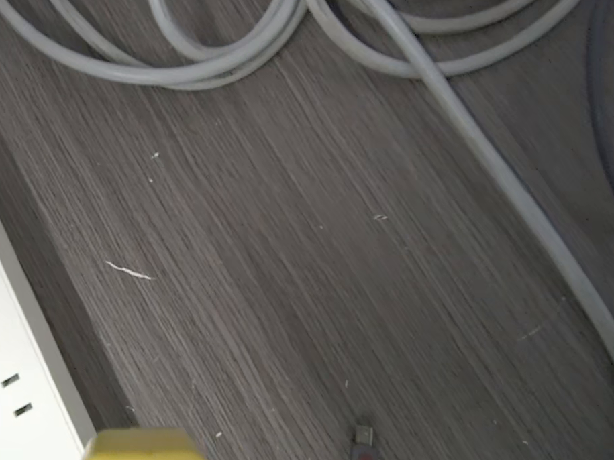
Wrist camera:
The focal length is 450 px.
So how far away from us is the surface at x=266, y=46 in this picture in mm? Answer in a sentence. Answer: The range from the camera to the surface at x=266, y=46 is 229 mm.
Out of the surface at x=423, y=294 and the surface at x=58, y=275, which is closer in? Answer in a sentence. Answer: Of the surface at x=423, y=294 and the surface at x=58, y=275, the camera is closer to the surface at x=58, y=275.
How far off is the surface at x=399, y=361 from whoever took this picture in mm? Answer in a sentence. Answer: The scene depth at the surface at x=399, y=361 is 229 mm.
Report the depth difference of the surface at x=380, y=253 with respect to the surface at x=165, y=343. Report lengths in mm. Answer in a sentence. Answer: The distance from the camera to the surface at x=380, y=253 exceeds that to the surface at x=165, y=343 by 37 mm.
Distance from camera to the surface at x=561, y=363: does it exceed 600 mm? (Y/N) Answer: N
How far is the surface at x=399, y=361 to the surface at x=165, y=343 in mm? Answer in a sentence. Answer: In the real scene, the surface at x=399, y=361 and the surface at x=165, y=343 are separated by 108 mm, point to point.
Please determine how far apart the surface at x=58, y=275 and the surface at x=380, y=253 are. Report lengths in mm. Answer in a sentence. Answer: The segment joining the surface at x=58, y=275 and the surface at x=380, y=253 has a length of 155 mm.
